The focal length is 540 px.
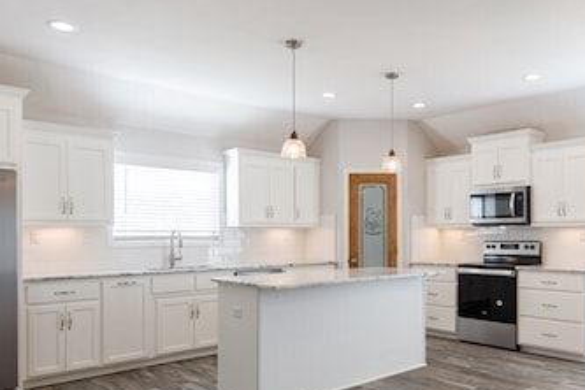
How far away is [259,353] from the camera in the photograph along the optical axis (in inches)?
156

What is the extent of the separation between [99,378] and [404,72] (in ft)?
13.0

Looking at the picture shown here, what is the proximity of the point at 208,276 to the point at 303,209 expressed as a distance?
167cm

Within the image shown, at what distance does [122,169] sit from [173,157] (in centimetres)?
58

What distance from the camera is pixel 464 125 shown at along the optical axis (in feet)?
21.8

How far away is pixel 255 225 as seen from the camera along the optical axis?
261 inches

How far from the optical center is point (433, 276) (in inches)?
257

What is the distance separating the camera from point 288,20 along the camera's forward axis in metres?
3.90

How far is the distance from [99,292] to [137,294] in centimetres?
35

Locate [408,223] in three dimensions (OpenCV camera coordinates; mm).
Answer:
(1532, 385, 6918)

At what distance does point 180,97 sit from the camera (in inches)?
236

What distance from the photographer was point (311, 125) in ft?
23.3

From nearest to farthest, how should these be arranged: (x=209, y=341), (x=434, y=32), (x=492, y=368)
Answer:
(x=434, y=32)
(x=492, y=368)
(x=209, y=341)

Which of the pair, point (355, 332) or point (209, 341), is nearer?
point (355, 332)

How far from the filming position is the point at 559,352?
16.8 ft

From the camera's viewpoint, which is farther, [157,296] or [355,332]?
[157,296]

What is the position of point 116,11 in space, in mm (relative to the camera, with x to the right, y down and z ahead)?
(-1126, -1201, 3887)

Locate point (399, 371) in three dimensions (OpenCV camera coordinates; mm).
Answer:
(996, 1641, 4823)

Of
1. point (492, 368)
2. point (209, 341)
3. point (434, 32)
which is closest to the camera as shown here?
point (434, 32)

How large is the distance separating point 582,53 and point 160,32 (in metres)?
3.31

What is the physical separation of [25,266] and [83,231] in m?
0.60

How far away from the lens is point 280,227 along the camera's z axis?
6.96 m

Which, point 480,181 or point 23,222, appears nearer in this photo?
point 23,222
